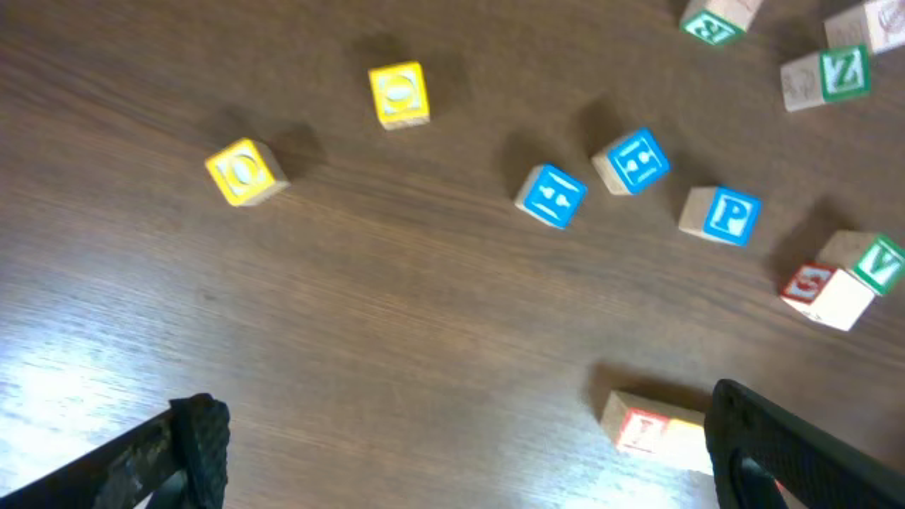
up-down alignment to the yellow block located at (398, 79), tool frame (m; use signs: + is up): +0.046
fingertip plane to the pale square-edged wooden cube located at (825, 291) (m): 0.185
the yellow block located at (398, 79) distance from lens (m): 0.269
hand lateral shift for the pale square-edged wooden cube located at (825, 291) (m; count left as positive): -0.243
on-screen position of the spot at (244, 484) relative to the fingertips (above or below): below
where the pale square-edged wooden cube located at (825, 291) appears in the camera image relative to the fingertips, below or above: above
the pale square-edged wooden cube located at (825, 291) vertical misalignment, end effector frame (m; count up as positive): -0.079
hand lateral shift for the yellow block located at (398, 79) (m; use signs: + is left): +0.032
